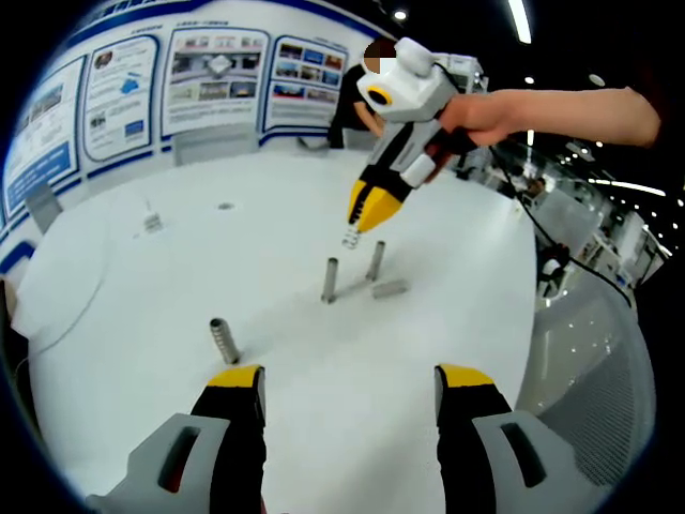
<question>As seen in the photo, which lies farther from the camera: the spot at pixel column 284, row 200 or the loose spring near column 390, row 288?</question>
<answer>The spot at pixel column 284, row 200 is the more distant one.</answer>
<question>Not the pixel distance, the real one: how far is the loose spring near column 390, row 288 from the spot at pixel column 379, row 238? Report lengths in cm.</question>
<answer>Around 14.8 cm, point to point.</answer>
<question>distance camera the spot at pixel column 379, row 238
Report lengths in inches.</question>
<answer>I'd estimate 16.3 in.</answer>
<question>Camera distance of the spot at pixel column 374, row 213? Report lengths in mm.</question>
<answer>Somewhere near 209 mm.</answer>
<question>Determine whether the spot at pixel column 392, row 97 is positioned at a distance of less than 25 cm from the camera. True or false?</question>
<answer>true</answer>
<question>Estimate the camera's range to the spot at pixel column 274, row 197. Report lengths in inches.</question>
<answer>It's roughly 19.8 in from the lens.</answer>
